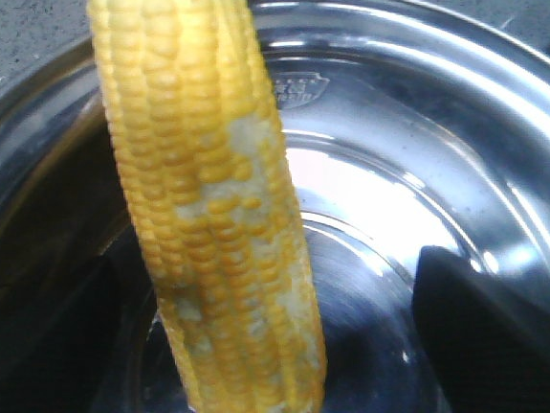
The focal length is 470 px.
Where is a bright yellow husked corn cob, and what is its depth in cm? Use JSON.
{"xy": [194, 123], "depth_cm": 10.5}
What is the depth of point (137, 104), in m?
0.110
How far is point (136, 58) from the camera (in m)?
0.108
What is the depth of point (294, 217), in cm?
13.1
